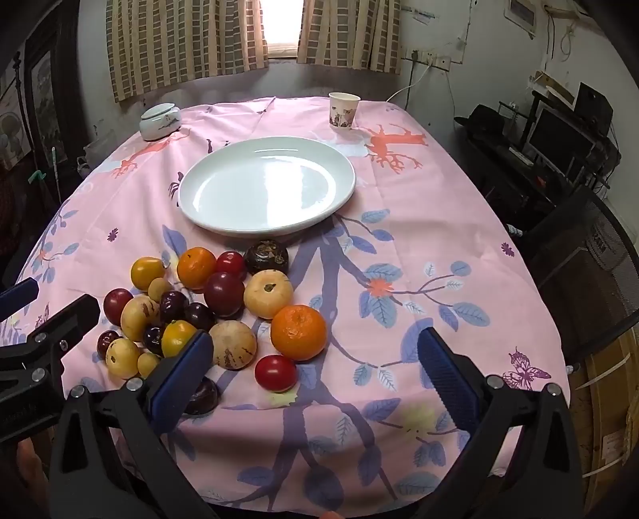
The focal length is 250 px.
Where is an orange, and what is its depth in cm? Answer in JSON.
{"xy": [298, 328], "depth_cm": 18.1}
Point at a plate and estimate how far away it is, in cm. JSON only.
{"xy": [274, 186], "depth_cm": 34.8}
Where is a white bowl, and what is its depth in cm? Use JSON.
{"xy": [160, 119], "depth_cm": 49.5}
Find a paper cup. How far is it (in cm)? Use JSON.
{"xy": [342, 103], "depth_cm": 45.8}
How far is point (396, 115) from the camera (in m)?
0.588
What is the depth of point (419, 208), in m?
0.320
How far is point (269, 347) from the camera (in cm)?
20.5
